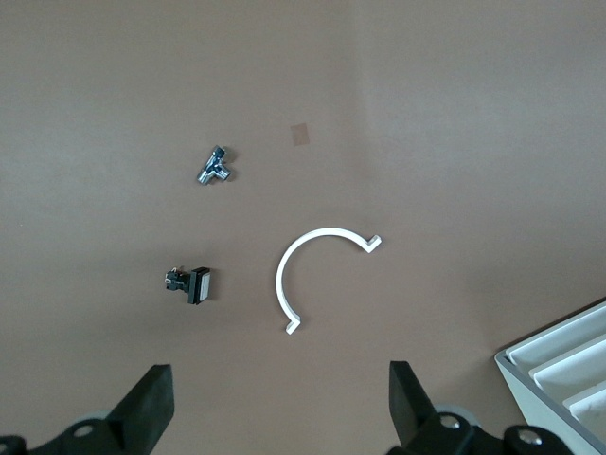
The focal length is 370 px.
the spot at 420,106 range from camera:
53.6 cm
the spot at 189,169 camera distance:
54.4 cm
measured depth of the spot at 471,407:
59.2 cm
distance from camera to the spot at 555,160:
54.6 cm
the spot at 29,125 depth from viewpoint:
53.4 cm
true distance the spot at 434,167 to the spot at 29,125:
60.0 cm
